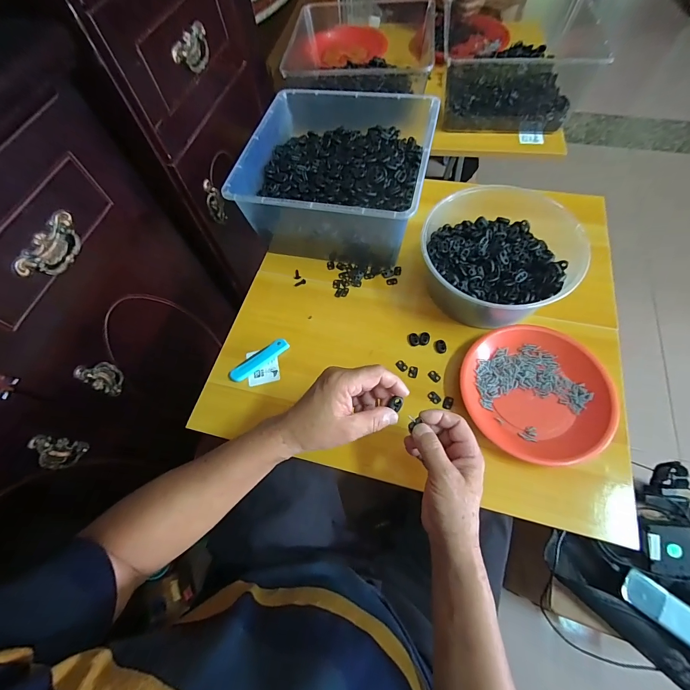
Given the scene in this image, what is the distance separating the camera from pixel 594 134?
1.515 metres

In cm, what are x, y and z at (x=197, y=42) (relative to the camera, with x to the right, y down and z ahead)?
(-21.8, -44.8, 49.7)

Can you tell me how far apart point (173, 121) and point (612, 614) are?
1.033 meters

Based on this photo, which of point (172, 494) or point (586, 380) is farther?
point (586, 380)

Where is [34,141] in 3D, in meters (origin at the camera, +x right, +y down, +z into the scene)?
(-0.327, -0.214, 0.354)

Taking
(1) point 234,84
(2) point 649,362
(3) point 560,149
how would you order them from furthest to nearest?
(2) point 649,362 > (3) point 560,149 > (1) point 234,84

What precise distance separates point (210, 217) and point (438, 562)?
628mm

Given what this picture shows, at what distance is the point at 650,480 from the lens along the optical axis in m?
0.648

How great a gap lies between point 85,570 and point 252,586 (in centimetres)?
17.0

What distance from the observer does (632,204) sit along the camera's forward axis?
4.830 ft

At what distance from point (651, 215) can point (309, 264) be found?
5.379ft

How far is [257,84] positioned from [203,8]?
0.619ft

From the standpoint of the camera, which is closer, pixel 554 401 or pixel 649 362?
pixel 554 401

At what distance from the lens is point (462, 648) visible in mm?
307

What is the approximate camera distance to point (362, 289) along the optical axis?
58.2cm

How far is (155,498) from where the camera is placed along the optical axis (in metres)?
0.330

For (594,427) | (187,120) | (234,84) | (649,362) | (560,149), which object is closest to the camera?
(594,427)

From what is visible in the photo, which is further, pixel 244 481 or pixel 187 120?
pixel 187 120

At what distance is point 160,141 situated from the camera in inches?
18.83

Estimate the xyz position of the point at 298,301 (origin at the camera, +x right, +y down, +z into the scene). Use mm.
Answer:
(-80, -75, 580)

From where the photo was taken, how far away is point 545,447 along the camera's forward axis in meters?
0.435

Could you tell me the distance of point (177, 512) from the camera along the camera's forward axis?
32.5cm

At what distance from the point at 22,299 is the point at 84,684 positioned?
0.370 m
